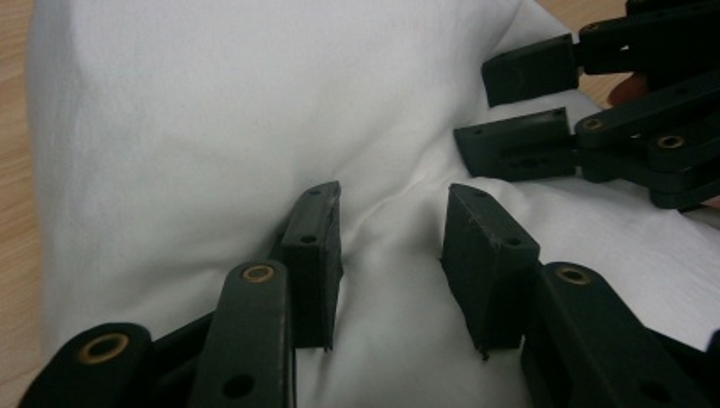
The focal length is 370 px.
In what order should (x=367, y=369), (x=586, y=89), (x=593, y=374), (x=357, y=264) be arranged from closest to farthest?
(x=593, y=374)
(x=367, y=369)
(x=357, y=264)
(x=586, y=89)

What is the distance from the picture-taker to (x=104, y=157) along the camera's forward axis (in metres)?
0.10

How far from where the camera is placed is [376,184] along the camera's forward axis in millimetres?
129

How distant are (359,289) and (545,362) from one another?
1.93 inches

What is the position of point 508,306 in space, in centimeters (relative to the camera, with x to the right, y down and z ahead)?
(3.2, 2.2, 7.9)

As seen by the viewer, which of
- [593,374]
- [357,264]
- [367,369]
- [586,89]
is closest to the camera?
[593,374]

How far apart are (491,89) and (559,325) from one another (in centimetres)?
13.9

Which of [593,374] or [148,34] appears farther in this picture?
[148,34]

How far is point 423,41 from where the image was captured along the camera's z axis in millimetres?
141

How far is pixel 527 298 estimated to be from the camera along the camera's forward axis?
7.8 cm

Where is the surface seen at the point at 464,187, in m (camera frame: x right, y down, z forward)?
(0.029, -0.005, 0.102)

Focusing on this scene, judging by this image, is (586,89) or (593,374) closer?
(593,374)

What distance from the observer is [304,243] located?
7.8 cm

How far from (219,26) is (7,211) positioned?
109mm

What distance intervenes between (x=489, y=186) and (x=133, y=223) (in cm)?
12.1

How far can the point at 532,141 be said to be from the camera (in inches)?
5.17

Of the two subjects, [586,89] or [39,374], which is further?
[586,89]

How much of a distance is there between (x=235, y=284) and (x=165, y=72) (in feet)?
0.22

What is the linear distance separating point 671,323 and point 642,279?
0.041ft

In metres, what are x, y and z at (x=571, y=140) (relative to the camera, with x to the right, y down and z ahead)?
(0.073, -0.022, 0.127)

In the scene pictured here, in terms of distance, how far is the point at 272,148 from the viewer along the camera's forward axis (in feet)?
0.39

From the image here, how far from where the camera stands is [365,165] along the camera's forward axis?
0.415 feet

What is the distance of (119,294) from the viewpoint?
86mm
